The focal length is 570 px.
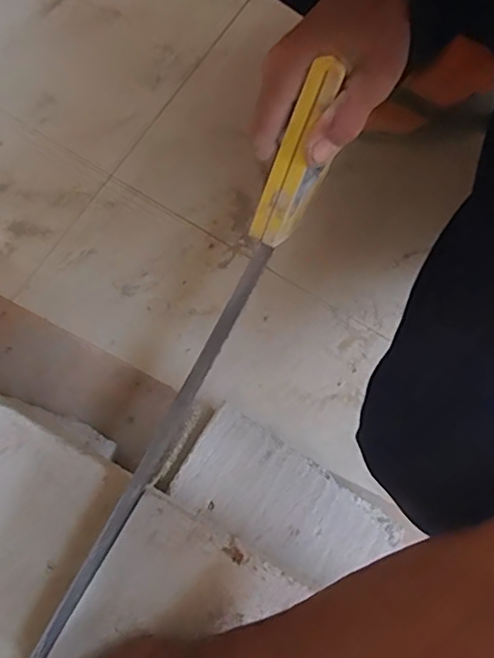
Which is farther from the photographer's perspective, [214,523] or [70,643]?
[214,523]

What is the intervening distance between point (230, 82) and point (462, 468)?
1.824 feet

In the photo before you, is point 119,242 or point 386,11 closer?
point 386,11

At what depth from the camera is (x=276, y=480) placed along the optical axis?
0.508 metres

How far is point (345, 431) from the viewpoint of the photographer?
0.592 metres

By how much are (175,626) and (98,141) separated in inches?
21.32

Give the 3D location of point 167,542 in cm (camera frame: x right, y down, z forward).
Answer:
(-6.0, 15.9, 42.2)

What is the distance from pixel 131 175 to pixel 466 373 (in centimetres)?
48.3

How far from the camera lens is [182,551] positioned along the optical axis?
1.381 ft

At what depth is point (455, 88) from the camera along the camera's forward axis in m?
0.622

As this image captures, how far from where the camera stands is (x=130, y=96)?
0.707m

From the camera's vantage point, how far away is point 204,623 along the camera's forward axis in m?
0.404

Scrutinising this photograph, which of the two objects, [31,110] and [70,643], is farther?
[31,110]

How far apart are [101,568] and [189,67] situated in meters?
0.592

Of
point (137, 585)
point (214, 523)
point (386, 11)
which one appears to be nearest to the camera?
point (386, 11)

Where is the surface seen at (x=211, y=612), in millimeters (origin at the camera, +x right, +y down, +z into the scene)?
(-26, 203, 406)

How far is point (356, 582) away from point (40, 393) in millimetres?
392

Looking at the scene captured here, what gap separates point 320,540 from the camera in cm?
49.2

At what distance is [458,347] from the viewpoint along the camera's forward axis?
343mm

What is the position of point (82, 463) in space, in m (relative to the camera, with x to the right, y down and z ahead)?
(-0.127, 0.104, 0.434)

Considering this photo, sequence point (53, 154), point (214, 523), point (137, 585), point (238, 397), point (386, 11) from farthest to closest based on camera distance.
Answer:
1. point (53, 154)
2. point (238, 397)
3. point (214, 523)
4. point (137, 585)
5. point (386, 11)

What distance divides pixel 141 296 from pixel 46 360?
0.407ft

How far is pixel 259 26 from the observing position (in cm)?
72.1
